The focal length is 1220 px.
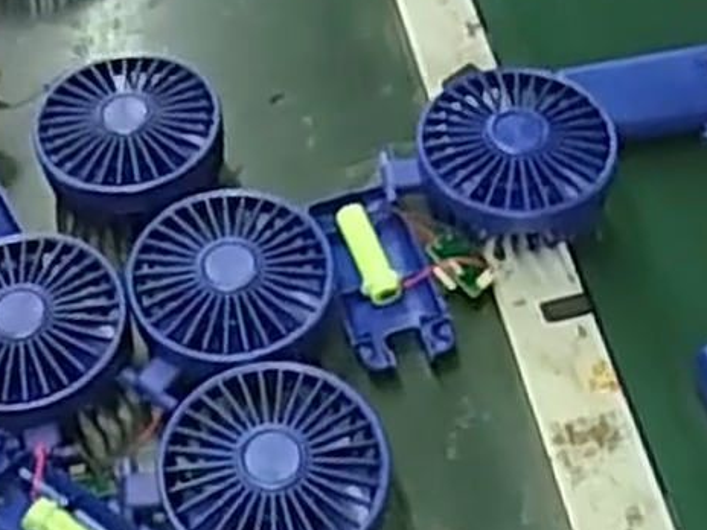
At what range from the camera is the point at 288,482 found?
0.458 meters

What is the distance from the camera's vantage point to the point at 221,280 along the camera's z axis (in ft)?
1.664

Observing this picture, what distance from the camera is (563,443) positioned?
513mm

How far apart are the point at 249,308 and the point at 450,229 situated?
0.099 meters

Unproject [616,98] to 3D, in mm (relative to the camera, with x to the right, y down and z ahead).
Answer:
(132, -84, 624)

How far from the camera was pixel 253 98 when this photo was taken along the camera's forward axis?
0.625 metres

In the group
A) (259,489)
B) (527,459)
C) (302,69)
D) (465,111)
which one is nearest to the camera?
(259,489)

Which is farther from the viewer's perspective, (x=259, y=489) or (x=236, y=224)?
(x=236, y=224)

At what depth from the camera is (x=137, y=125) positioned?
56.5cm

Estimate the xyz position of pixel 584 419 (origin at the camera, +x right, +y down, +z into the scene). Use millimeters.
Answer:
(96, 64, 519)

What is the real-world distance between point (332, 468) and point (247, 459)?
3.3cm

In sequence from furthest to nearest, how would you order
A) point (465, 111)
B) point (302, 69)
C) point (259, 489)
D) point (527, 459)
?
point (302, 69) → point (465, 111) → point (527, 459) → point (259, 489)

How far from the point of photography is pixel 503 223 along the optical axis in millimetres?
536

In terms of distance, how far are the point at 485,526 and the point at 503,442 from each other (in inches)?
1.51

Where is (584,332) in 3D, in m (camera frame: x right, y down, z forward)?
(0.100, 0.029, 0.543)

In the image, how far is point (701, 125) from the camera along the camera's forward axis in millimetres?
611

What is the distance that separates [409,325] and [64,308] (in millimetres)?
150

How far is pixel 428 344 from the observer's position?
21.16 inches

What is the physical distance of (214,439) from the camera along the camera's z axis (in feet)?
1.550

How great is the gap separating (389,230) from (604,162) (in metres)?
0.100

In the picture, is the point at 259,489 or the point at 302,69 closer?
the point at 259,489

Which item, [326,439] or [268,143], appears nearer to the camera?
[326,439]

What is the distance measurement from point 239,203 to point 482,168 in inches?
4.36
